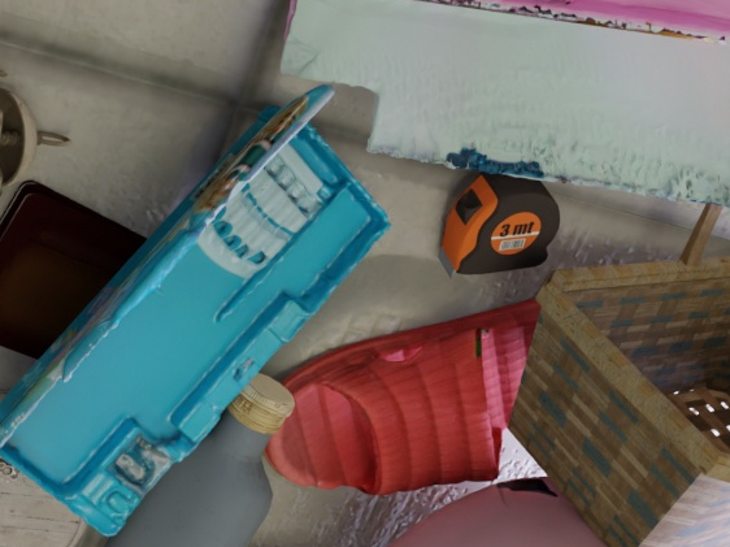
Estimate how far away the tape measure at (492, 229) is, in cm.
66.2
